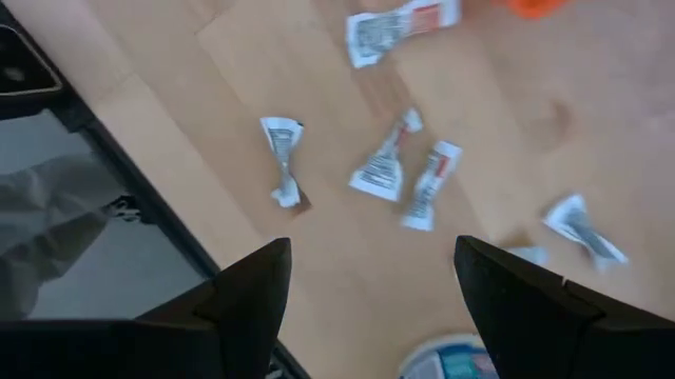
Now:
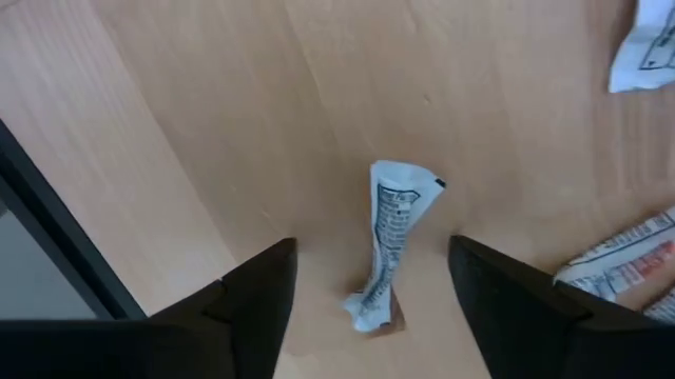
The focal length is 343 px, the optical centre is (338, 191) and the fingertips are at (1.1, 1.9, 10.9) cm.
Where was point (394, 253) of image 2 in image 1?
[283, 158]
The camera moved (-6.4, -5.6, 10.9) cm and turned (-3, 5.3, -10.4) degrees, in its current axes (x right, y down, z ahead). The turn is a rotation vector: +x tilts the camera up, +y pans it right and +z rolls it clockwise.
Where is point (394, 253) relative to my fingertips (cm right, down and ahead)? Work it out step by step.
Match in image 1: (283, 158)
Lens distortion: small
With the camera's turn undone = (283, 158) rotated by (3, -5.3, 10.4) degrees = (258, 126)
Shift in x = 258 - 394 = -136 px
Pixels from centre = 258 - 338 = -80 px
Depth = (focal length * move right - pixels from centre * move ahead) / shift = (343 * (-6.4) - (-80) * 10.9) / (-136) = (-2195.2 - (-872)) / (-136) = -1323.2 / (-136) = 9.7 cm
Right of the camera = (x - centre x) * depth / focal length = (394 - 338) * 9.7 / 343 = 1.6 cm
Down from the camera = (y - centre y) * depth / focal length = (253 - 191) * 9.7 / 343 = 1.8 cm
Offset = (right, down, depth) - fingertips = (1.6, 1.8, 9.7) - (1.1, 1.9, 10.9) = (0.5, -0.1, -1.2) cm
Between the fingers? yes
